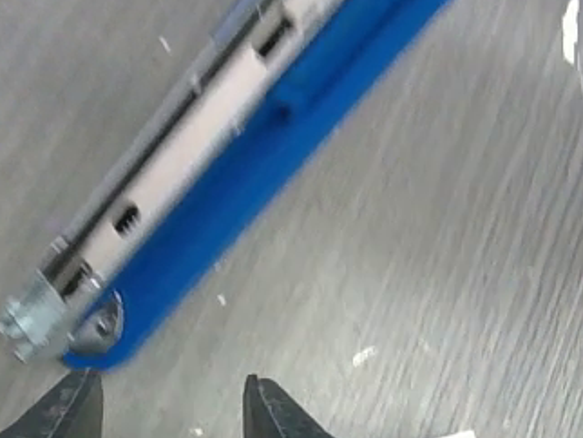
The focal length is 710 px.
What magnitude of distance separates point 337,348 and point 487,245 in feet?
0.23

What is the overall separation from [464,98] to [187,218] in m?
0.15

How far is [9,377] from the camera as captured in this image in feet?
0.68

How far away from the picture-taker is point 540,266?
26.7 centimetres

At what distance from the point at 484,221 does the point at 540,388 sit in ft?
0.20

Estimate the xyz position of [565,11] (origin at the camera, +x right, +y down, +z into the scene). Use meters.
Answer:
(0.110, -0.083, 0.321)

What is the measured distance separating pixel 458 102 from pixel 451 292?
3.07 inches

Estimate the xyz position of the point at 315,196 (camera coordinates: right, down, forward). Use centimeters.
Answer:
(0.8, -0.8, 25.9)

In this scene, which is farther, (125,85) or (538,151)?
(538,151)

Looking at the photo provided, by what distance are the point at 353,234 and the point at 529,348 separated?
71 mm

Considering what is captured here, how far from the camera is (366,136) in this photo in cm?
27.4

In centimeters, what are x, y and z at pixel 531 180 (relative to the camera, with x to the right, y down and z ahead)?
(8.7, -1.3, 28.1)

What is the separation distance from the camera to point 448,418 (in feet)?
0.77

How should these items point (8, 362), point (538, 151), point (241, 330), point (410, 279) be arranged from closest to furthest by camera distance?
1. point (8, 362)
2. point (241, 330)
3. point (410, 279)
4. point (538, 151)

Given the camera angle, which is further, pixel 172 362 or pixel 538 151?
pixel 538 151

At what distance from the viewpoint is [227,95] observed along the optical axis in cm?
15.7

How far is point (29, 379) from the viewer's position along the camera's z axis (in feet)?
0.69

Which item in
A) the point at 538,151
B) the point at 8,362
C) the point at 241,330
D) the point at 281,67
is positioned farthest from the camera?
the point at 538,151

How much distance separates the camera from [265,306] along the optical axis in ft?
0.78

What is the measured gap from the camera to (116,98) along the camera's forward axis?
258 millimetres

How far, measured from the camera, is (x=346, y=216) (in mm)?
258

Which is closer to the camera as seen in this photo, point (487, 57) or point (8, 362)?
point (8, 362)

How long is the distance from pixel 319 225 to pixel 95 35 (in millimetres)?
110
